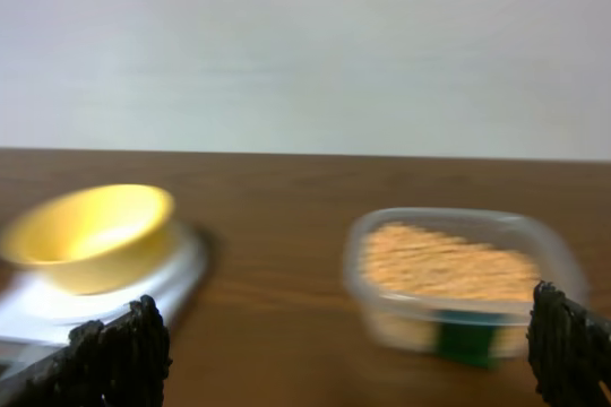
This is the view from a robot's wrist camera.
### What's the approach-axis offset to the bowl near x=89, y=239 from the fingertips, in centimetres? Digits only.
23.4

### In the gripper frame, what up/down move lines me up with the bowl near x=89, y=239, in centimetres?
11.0 down

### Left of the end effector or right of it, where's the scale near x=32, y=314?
left

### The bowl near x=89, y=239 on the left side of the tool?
yes

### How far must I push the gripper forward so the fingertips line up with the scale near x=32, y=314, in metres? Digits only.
0.162

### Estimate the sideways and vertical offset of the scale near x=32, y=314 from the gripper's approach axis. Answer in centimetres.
25.7 to the left and 14.1 down

